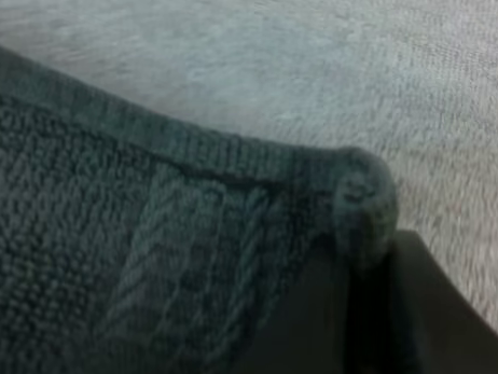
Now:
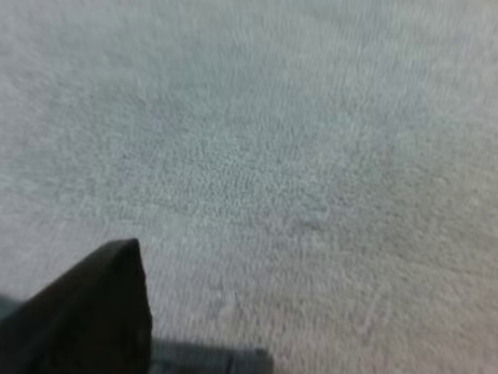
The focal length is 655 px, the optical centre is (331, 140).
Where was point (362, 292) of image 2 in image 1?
[495, 37]
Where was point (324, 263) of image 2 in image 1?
[455, 6]
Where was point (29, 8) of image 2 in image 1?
out of view
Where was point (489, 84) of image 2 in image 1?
out of view
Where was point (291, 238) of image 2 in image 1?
out of view
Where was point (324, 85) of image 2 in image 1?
out of view
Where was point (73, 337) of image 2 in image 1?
on the gripper
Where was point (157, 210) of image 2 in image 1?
out of view
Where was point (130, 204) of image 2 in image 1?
out of view
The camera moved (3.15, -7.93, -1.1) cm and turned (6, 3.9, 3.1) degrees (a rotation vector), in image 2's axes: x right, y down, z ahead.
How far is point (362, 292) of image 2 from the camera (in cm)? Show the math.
In image 1: (495, 37)
Lens distortion: small
With the camera's turn undone = (495, 37) rotated by (-6, -3.9, -3.1) degrees = (443, 100)
Parallax in y = 100 - 292 = -192 px
Pixels from centre = 100 - 140 = -40 px
Depth = (focal length * move down - pixels from centre * move ahead) / parallax = (655 * (-7.93) - (-40) * (-1.1)) / (-192) = (-5194.15 - 44) / (-192) = -5238.15 / (-192) = 27.3 cm
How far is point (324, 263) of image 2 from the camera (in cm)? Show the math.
In image 1: (455, 6)
Lens distortion: small
With the camera's turn undone = (455, 6) rotated by (-6, -3.9, -3.1) degrees = (402, 72)
Parallax in y = 72 - 263 = -191 px
Pixels from centre = 72 - 140 = -68 px
Depth = (focal length * move down - pixels from centre * move ahead) / parallax = (655 * (-7.93) - (-68) * (-1.1)) / (-191) = (-5194.15 - 74.8) / (-191) = -5268.95 / (-191) = 27.6 cm
